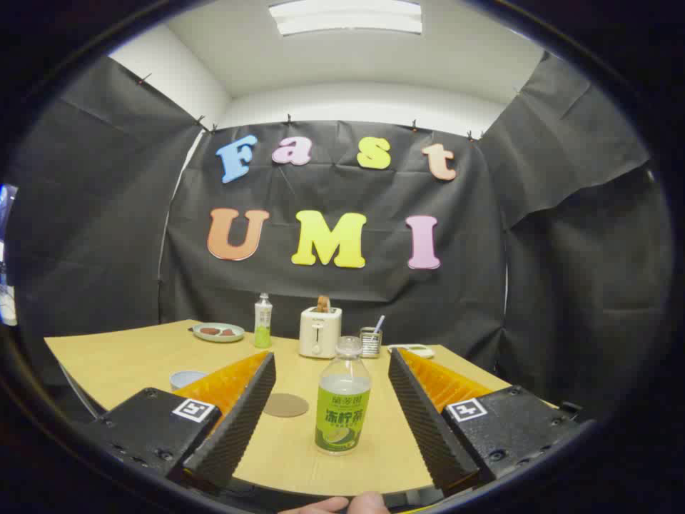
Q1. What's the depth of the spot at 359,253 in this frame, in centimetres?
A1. Along the camera's viewing axis, the spot at 359,253 is 100.3 cm out.

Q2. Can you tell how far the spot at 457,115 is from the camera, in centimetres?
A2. The spot at 457,115 lies at roughly 120.4 cm from the camera.

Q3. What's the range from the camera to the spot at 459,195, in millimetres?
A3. From the viewpoint of this photo, the spot at 459,195 is 997 mm away.

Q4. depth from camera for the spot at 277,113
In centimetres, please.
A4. The distance from the camera to the spot at 277,113 is 130.7 cm.

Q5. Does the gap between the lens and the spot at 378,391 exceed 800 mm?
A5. nope

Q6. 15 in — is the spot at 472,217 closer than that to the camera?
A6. nope

